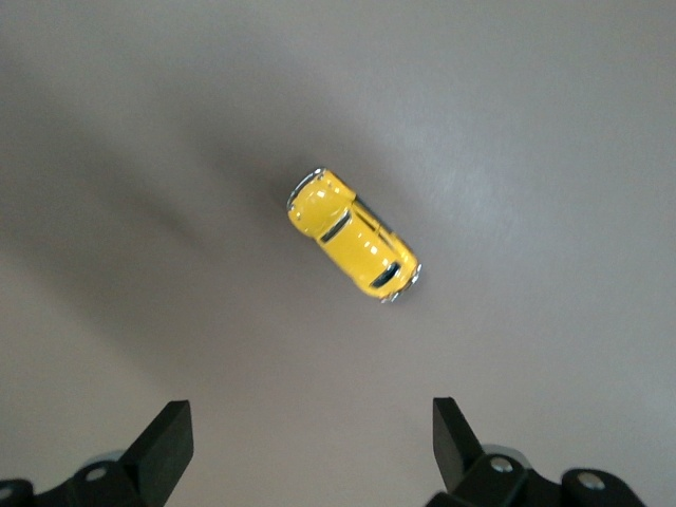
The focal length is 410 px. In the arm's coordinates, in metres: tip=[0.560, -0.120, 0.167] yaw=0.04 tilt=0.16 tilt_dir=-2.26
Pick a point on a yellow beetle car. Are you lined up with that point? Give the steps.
Yellow beetle car: pixel (354, 236)
Spot straight below the gripper: (347, 281)
Error right in the picture ≈ 0.008 m
Error up in the picture ≈ 0.044 m
Picture right, in the arm's axes = (cos(yaw), sin(yaw)) = (cos(0.04), sin(0.04)) = (0.999, 0.040)
Picture up, in the arm's axes = (-sin(yaw), cos(yaw)) = (-0.040, 0.999)
Move = error right × picture right + error up × picture up = 0.008 × (0.999, 0.040) + 0.044 × (-0.040, 0.999) = (0.006, 0.044) m
Goal = tip + move = (0.560, -0.120) + (0.006, 0.044) = (0.566, -0.076) m
Distance to move = √(0.006² + 0.044²) = 0.044 m
Lined up (within 0.02 m)? 0.044 ≥ 0.02, so no
